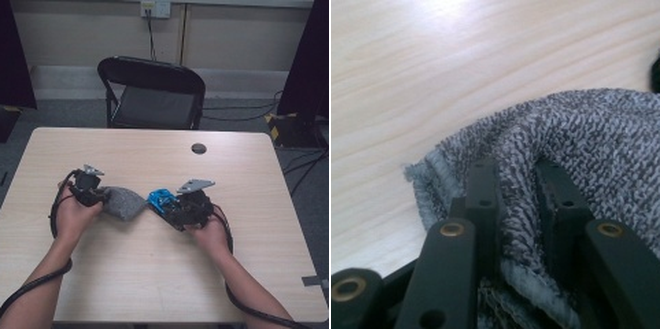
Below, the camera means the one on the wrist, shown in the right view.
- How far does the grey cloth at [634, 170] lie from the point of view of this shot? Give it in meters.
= 0.099
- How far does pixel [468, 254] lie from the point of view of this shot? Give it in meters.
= 0.063
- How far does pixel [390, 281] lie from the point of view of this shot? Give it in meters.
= 0.066
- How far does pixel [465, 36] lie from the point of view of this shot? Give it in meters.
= 0.185
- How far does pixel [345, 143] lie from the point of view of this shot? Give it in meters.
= 0.152
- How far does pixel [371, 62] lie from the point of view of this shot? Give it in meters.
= 0.173
